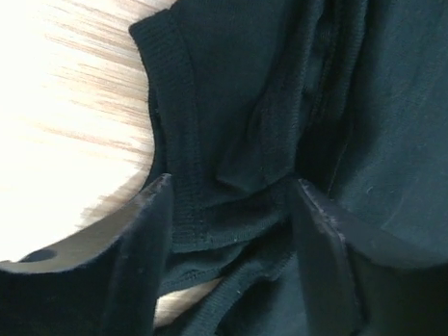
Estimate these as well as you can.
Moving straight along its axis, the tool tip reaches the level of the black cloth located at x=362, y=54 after 3.2 cm.
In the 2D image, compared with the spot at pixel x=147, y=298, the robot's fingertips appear higher.
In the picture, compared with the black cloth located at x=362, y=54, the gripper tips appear lower.
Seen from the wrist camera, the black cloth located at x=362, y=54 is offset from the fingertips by 4.8 cm to the right.
